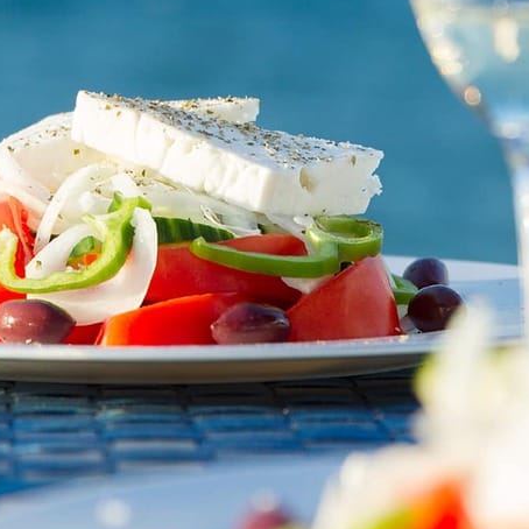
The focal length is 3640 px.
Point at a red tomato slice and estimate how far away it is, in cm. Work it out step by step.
Position in the image: (223, 277)
Opposite edges: (153, 277), (304, 252)
Apparent size = sqrt((304 - 153)^2 + (277 - 252)^2) = 153 px
Real size: about 4.4 cm
Distance = focal length * real size / apparent size = 3640 * 4.4 / 153 = 104.7 cm
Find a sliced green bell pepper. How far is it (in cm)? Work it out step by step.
Position in the image: (317, 255)
Opposite edges: (192, 254), (381, 239)
Apparent size = sqrt((381 - 192)^2 + (254 - 239)^2) = 190 px
Real size: about 5.4 cm
Distance = focal length * real size / apparent size = 3640 * 5.4 / 190 = 103.5 cm
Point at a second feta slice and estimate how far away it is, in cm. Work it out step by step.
Position in the image: (230, 155)
Opposite edges: (75, 118), (376, 190)
Apparent size = sqrt((376 - 75)^2 + (190 - 118)^2) = 309 px
Real size: about 9.1 cm
Distance = focal length * real size / apparent size = 3640 * 9.1 / 309 = 107.2 cm
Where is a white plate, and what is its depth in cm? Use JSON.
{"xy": [216, 360], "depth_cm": 95.0}
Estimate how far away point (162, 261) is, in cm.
103.1
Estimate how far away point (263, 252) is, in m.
1.051
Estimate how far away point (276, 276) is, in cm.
104.0
